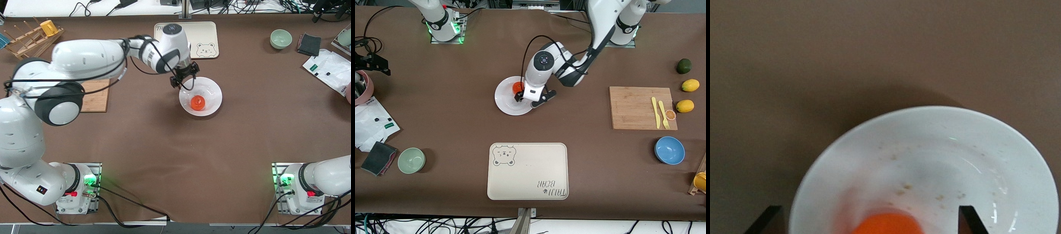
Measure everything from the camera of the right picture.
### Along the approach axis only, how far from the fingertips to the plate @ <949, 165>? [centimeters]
8.9 centimeters

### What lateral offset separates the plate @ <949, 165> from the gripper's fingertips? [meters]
0.061 meters to the right

